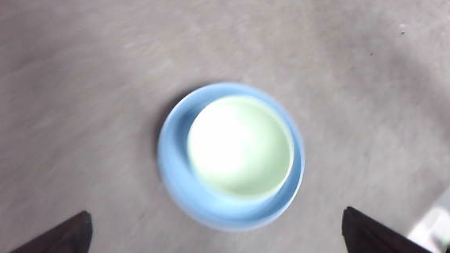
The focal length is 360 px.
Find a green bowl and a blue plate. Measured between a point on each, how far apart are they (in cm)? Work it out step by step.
Green bowl: pixel (240, 144), depth ~ 50.6 cm
Blue plate: pixel (222, 213), depth ~ 46.5 cm
Difference across the image ~ 9.1 cm
Depth difference = 50.6 - 46.5 = 4.1 cm
Total distance = sqrt(difference across the image**2 + depth difference**2) = sqrt(9.1**2 + 4.1**2) = 10.0 cm
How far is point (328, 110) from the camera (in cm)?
56.7
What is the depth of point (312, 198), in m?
0.516
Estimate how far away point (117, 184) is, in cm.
45.2
